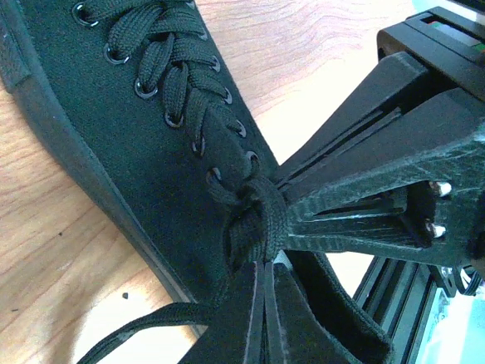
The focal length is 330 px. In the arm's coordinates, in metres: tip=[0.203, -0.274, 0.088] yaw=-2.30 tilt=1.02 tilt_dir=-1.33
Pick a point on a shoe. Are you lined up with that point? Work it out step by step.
Shoe: pixel (101, 124)
Where the gripper would land, going straight down: (182, 283)
Offset right in the image: about -0.041 m
Offset up in the image: about 0.056 m
Image right, in the arm's axes = (cos(yaw), sin(yaw)) = (cos(-2.30), sin(-2.30)) = (-0.666, -0.746)
Image up, in the arm's axes = (-sin(yaw), cos(yaw)) = (0.746, -0.666)
Move = offset right * image right + offset up * image up = -0.041 * (-0.666, -0.746) + 0.056 * (0.746, -0.666) = (0.069, -0.007) m
Goal = tip + move = (0.203, -0.274) + (0.069, -0.007) = (0.272, -0.281) m
Length of the move = sqrt(0.069^2 + (-0.007)^2) = 0.069 m
Lined up (within 0.02 m)? 0.069 >= 0.02, so no
